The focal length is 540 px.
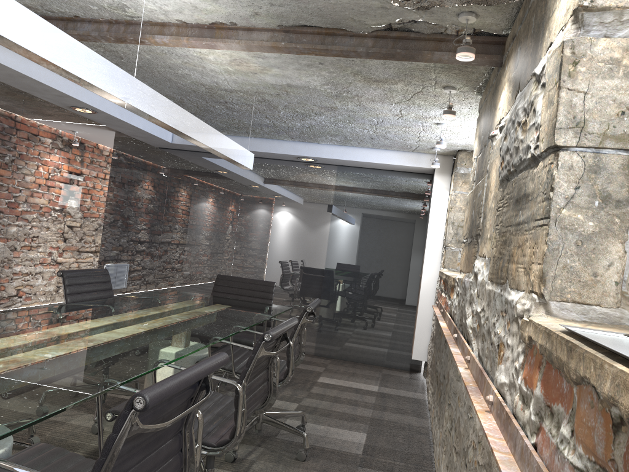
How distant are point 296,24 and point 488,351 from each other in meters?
1.70

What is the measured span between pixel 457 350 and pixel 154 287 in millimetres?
4441

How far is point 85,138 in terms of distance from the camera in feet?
18.6

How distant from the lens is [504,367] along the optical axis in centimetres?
140

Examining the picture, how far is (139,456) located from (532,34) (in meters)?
1.61

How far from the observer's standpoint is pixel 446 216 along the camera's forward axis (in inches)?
203

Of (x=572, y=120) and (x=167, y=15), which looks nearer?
(x=572, y=120)

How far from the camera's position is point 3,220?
4695 millimetres

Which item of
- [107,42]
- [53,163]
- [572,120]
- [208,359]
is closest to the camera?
[572,120]

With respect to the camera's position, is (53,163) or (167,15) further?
(53,163)

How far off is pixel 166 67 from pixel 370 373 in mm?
3308

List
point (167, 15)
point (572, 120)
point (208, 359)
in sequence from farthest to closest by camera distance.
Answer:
point (167, 15), point (208, 359), point (572, 120)

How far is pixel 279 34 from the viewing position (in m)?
2.59

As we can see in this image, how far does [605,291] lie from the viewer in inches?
46.0

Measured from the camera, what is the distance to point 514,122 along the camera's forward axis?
1746 mm

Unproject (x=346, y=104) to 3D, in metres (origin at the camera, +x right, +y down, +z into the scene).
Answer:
(0.22, -0.91, 3.76)

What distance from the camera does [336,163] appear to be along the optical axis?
18.5 ft

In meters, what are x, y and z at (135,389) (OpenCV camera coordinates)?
(-0.53, 0.45, 1.61)

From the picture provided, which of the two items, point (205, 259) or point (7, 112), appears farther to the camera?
point (205, 259)

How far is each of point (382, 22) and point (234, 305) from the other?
196cm

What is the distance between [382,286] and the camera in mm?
5597

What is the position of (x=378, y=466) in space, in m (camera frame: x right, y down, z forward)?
(0.35, 1.26, 2.97)

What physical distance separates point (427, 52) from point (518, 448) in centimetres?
184
